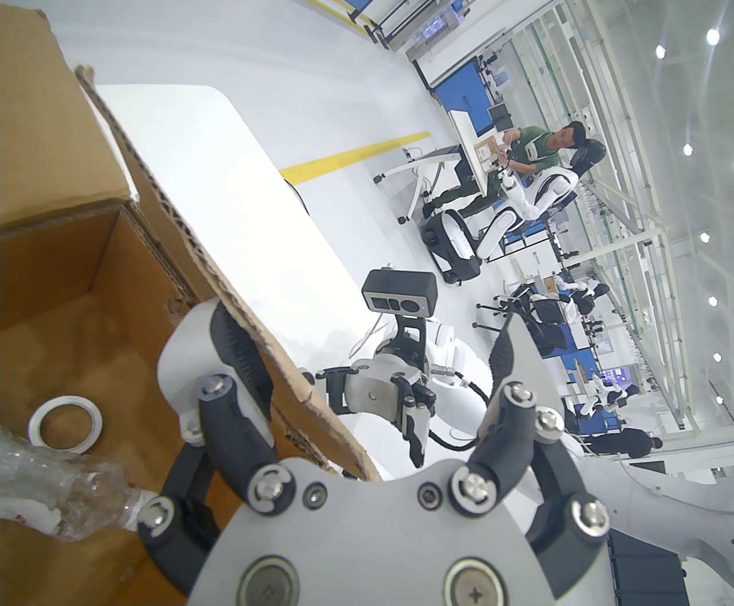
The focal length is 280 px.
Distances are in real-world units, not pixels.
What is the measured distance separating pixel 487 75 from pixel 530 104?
1013 mm

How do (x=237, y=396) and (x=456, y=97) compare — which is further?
(x=456, y=97)

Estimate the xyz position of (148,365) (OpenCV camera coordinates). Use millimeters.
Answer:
(-225, 63, 263)

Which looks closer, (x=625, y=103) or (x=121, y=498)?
(x=121, y=498)

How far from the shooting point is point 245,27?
154.8 cm

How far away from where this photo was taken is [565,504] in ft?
0.202

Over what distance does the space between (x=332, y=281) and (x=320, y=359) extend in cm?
15.9

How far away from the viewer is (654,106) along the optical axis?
14.020 ft

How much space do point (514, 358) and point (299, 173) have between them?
5.528 feet

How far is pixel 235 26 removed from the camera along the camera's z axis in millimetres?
1477

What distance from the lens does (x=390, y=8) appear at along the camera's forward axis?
3.498m

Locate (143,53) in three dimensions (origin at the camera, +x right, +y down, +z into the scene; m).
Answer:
(-0.905, -0.978, 0.966)

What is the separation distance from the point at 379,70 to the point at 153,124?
3.942 metres

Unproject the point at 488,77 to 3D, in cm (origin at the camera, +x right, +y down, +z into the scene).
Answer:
(205.5, -404.5, 468.9)

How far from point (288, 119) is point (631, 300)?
21.008 feet

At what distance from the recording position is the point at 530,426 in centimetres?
7.4

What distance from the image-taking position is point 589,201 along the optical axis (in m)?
5.115

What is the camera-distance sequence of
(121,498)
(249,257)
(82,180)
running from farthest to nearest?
(249,257) → (121,498) → (82,180)

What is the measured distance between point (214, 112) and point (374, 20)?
4.777 metres

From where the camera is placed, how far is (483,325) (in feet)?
10.335

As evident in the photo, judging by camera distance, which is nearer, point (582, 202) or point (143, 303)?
point (143, 303)

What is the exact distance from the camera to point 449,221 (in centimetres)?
249.2

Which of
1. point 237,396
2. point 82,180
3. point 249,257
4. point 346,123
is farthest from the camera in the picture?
point 346,123
